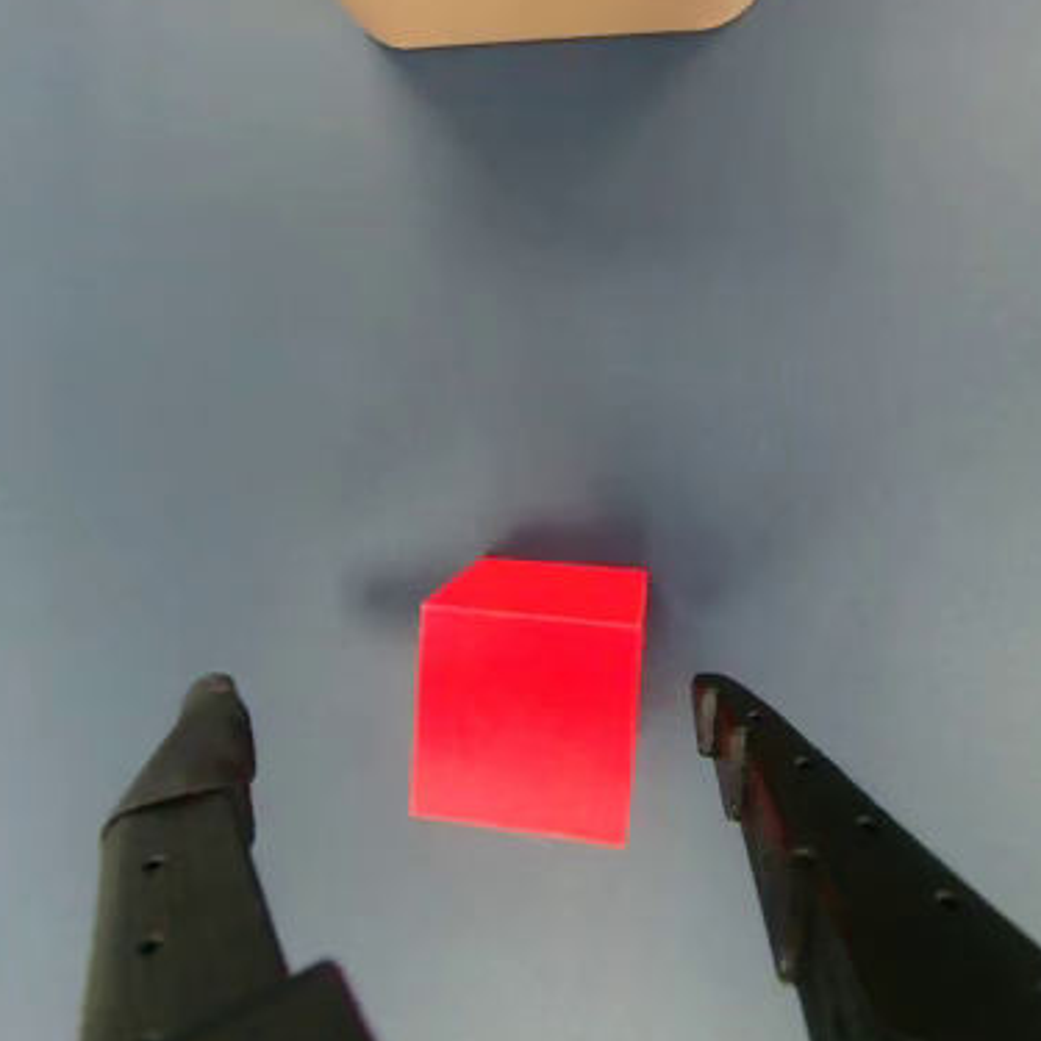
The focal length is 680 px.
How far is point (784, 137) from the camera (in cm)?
14.0
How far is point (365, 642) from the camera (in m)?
0.158
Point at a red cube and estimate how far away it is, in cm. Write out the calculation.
Location: (526, 642)
Edge pixels: (421, 690), (637, 707)
Apparent span = √((637 - 421)² + (707 - 690)²) = 217 px
Real span ≈ 3.5 cm
Distance from the camera = focal length · real span / apparent span = 680 · 3.5 / 217 = 11.0 cm
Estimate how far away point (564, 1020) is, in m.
0.159
